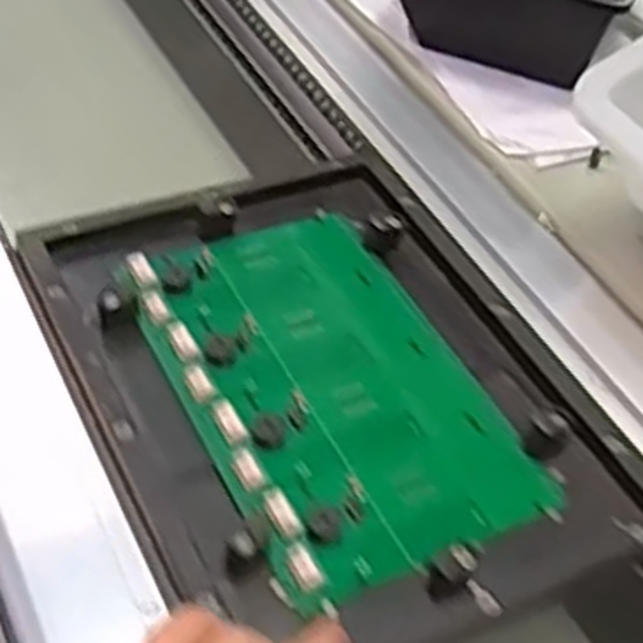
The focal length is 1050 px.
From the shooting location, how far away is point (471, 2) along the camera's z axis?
599 millimetres

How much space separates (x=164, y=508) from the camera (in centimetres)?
37.8

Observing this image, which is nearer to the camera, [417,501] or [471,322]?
[417,501]

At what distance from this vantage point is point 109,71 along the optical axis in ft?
2.928

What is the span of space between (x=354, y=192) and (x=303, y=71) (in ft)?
0.404

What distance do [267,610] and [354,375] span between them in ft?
0.391

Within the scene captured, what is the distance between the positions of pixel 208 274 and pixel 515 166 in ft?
0.585

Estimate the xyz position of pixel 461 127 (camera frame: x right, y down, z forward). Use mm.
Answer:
(75, -104, 562)

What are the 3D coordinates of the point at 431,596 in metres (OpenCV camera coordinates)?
(0.039, 0.097, 0.372)

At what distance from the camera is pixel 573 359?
1.523 feet

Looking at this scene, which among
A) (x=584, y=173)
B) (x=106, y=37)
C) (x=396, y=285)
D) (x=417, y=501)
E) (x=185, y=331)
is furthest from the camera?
(x=106, y=37)

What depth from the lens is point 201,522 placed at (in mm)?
375

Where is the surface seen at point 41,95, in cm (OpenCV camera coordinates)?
(-22.7, -18.3, 83.7)

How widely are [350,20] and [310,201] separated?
0.162 m

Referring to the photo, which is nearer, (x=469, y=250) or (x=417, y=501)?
(x=417, y=501)

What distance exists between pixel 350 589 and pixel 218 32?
42.1 centimetres

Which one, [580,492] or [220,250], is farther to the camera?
[220,250]

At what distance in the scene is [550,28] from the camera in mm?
597

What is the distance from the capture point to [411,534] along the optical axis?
0.390m

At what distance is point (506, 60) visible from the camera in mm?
613

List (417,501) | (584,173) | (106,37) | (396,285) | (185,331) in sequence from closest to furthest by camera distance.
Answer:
(417,501)
(185,331)
(396,285)
(584,173)
(106,37)

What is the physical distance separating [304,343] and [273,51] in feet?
0.831

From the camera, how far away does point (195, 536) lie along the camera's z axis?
0.371 meters
